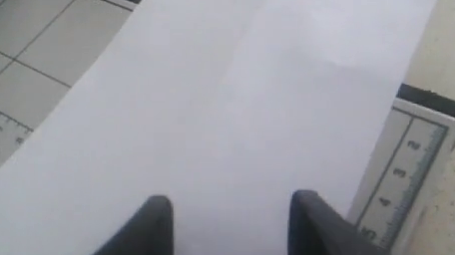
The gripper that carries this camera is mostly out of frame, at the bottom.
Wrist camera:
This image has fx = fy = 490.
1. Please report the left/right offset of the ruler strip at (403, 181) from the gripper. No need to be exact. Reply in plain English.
For the ruler strip at (403, 181): 2 in right.
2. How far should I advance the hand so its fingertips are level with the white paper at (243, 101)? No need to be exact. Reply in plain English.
About 2 in along the axis.
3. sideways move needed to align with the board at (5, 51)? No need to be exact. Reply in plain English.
Roughly 4 in left for the board at (5, 51).
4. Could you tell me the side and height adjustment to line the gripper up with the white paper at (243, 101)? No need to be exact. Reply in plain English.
0 in right and 1 in up, roughly.
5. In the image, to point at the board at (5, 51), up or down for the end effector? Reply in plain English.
Move up in the image.
